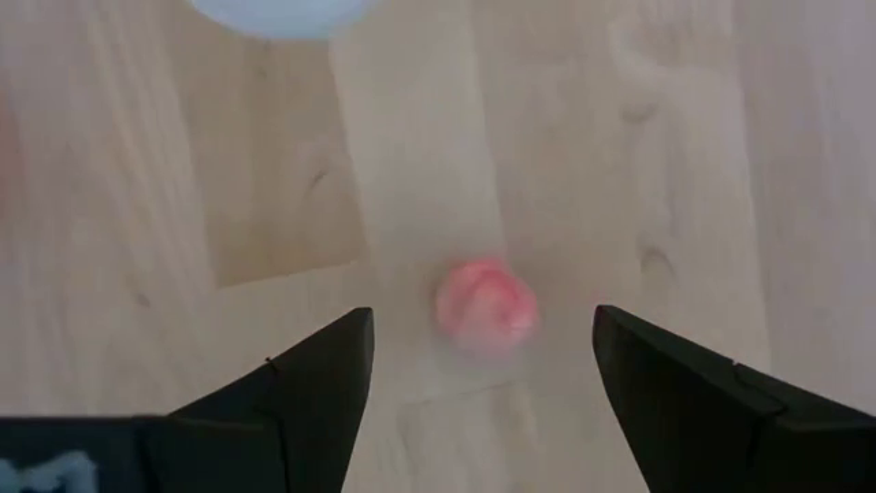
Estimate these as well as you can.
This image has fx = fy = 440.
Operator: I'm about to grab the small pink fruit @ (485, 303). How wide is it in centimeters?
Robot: 3.1 cm
